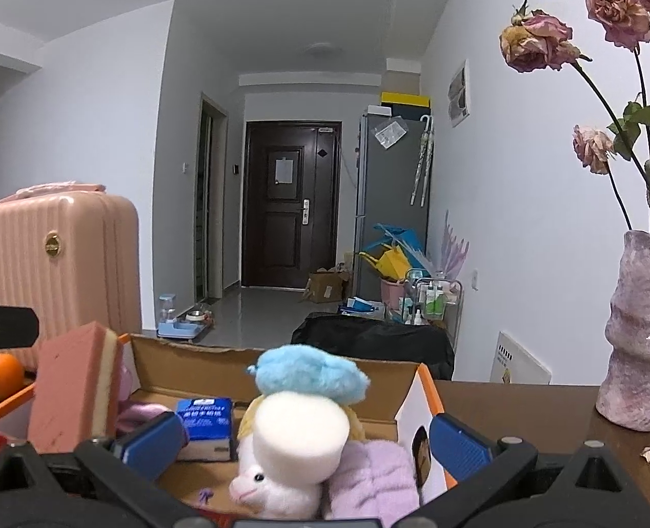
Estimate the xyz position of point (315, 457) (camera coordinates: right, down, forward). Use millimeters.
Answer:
(-5, 112, 202)

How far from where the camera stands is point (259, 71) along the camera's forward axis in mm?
4210

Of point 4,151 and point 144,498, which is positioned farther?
point 4,151

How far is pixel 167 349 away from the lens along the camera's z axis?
1.272 ft

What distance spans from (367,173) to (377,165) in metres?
0.098

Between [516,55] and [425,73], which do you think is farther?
[425,73]

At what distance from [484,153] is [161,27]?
246.8 centimetres

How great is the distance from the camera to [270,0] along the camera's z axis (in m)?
2.517

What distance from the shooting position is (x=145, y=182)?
2507 mm

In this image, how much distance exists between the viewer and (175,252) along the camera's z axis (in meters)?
2.994

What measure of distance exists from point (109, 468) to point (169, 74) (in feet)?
10.216

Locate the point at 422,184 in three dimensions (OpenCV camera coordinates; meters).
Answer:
(0.755, -0.630, 2.872)

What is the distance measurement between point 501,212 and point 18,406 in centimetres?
160.8

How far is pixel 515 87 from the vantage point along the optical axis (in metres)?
1.242

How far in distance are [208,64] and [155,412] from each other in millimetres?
3803

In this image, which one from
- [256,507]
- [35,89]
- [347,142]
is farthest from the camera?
[347,142]

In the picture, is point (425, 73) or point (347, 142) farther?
point (347, 142)

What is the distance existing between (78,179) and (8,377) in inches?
110.30

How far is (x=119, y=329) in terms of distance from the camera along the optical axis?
1.437 feet

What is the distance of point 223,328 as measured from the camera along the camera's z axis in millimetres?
3145

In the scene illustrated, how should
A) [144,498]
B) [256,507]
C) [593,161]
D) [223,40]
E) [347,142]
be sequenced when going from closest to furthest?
1. [144,498]
2. [256,507]
3. [593,161]
4. [223,40]
5. [347,142]

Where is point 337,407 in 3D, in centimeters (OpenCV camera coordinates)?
(0.9, 9.4, 23.9)

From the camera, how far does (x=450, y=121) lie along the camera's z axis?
7.354 feet
